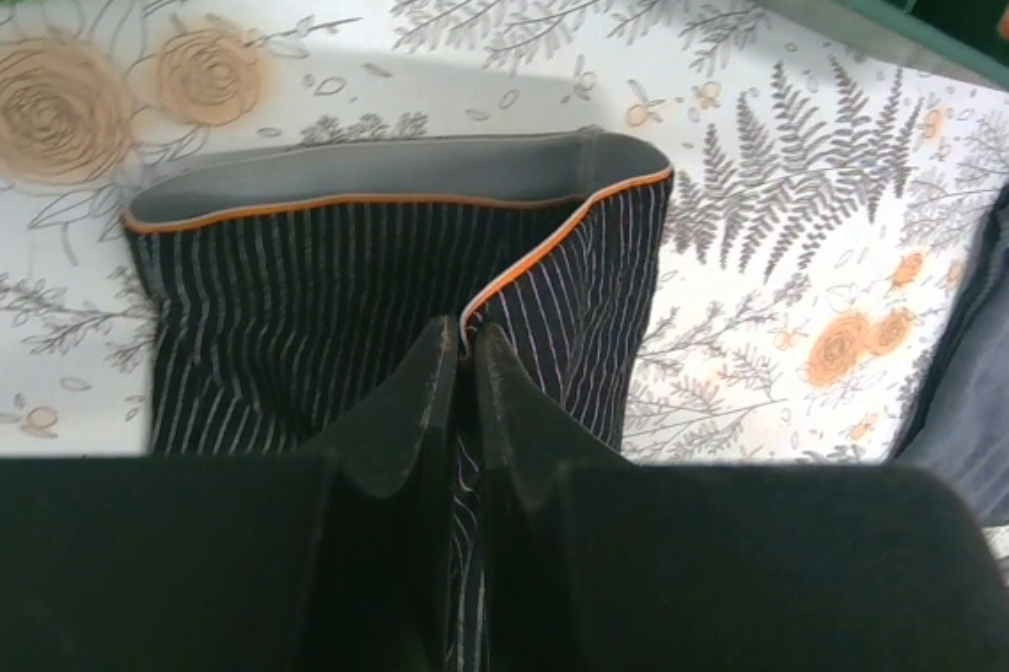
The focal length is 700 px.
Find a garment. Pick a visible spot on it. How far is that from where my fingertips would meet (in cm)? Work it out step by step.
Where the fingertips would meet: at (465, 337), depth ≈ 14.9 cm
Garment: at (295, 268), depth ≈ 21.1 cm
Ahead = object depth - fingertip depth = 21.1 - 14.9 = 6.2 cm
Right of the fingertips ≈ -5.2 cm
Down from the fingertips ≈ -1.3 cm
Total distance = √(ahead² + right² + down²) = √(6.2² + (-5.2)² + (-1.3)²) = 8.2 cm
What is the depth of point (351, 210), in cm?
21.2
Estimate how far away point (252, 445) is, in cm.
22.8
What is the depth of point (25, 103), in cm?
17.5
